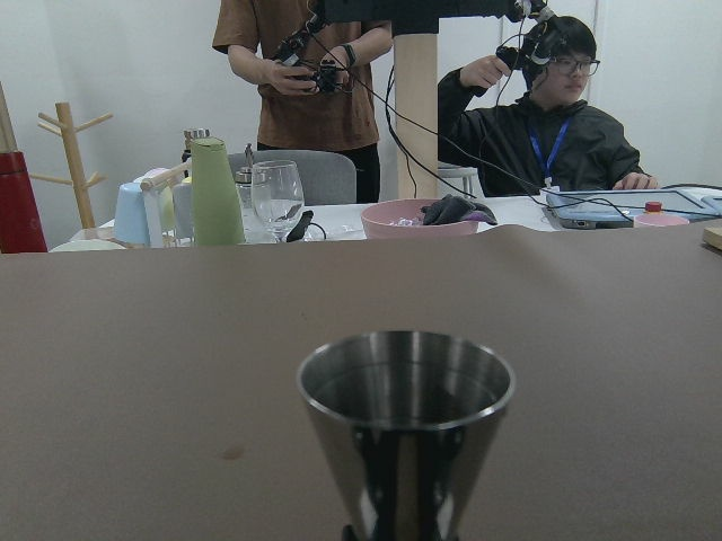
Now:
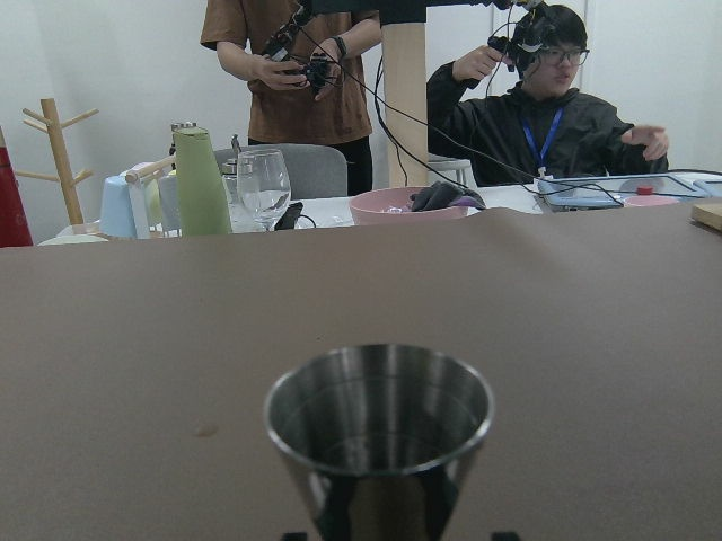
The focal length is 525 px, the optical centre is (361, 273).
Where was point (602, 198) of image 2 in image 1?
[611, 213]
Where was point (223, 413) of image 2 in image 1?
[248, 434]
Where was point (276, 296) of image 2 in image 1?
[294, 313]
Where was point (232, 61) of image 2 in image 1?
[243, 65]
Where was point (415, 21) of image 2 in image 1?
[427, 33]
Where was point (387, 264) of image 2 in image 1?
[401, 281]
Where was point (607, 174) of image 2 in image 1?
[614, 186]
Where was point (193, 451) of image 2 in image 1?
[220, 473]
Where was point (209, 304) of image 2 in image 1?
[227, 320]
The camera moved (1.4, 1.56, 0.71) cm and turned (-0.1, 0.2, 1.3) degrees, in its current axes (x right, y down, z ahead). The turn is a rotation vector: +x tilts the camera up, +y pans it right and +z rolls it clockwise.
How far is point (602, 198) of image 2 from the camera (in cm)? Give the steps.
Same point in image 1: (611, 213)
Lens distortion: small
Without the rotation = (611, 213) rotated by (0.1, -0.2, -1.3) degrees = (607, 207)
Shift in y = 207 − 198 = 9 px, too small to triangulate
Depth ≈ 104.3 cm
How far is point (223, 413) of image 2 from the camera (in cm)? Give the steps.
Same point in image 1: (248, 434)
Lens distortion: small
Without the rotation = (248, 434) rotated by (0.1, -0.2, -1.3) degrees = (250, 436)
Shift in x = 250 − 223 = 27 px
Pixels from centre = 250 − 361 = -111 px
Depth = (focal length × move right − pixels from centre × move ahead) / shift = (525 × 1.4 − (-111) × 0.71) / 27 = (735 − (-78.81)) / 27 = 813.81 / 27 = 30.1 cm
